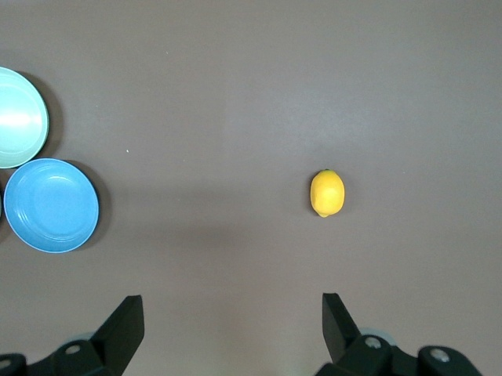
hand lateral shift for the lemon = 0.150 metres to the right.
sensor-to-lemon distance = 0.557 metres.
